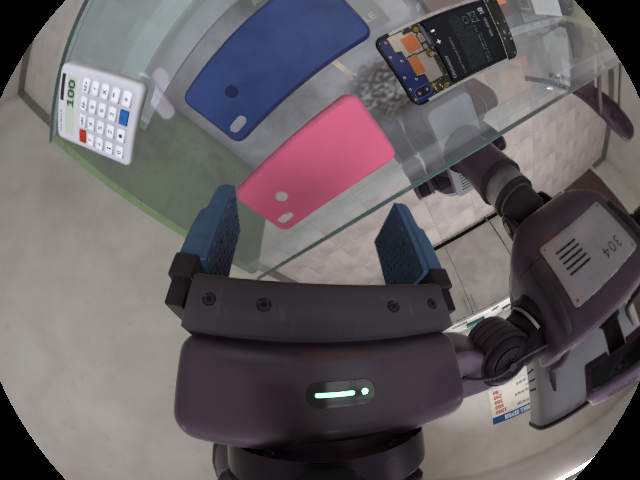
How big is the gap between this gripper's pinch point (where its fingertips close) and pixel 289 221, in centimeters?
12.3

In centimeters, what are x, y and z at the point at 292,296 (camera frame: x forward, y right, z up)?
(6.4, -0.9, -1.8)

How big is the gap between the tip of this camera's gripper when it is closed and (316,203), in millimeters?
104

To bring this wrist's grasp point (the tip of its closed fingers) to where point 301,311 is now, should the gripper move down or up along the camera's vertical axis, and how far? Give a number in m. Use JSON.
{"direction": "down", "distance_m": 0.037}

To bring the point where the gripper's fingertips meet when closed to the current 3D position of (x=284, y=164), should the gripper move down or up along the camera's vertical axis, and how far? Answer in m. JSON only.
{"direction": "up", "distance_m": 0.058}

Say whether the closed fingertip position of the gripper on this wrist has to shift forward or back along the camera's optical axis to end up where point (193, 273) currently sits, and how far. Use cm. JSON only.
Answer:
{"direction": "back", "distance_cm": 6.2}

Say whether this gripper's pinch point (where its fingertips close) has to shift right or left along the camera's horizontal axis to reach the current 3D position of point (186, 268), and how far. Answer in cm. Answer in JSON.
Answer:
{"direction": "left", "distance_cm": 4.6}

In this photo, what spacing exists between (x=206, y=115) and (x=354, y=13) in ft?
0.497

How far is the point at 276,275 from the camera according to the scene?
2.099 metres

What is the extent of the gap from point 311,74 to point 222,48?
7.8 centimetres

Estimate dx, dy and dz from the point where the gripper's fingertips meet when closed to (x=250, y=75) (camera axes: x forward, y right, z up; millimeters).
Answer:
(-3, -52, 117)

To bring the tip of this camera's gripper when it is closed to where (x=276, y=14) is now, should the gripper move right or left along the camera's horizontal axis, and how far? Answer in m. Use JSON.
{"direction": "left", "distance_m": 0.028}

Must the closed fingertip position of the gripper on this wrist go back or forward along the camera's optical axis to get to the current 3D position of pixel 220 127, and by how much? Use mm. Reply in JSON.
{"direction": "forward", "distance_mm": 28}

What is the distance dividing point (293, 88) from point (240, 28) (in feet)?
0.235

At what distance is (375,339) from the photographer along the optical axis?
6.2 centimetres

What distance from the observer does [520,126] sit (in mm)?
933

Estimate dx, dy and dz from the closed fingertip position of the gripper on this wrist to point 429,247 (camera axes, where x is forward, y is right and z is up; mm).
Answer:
(-29, 62, -19)

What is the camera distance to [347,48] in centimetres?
11.5

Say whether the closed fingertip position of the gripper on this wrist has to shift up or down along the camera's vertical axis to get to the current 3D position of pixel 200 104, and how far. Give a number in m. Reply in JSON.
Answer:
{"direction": "up", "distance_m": 0.104}

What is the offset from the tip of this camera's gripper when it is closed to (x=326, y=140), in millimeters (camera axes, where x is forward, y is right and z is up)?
(46, 10, 75)
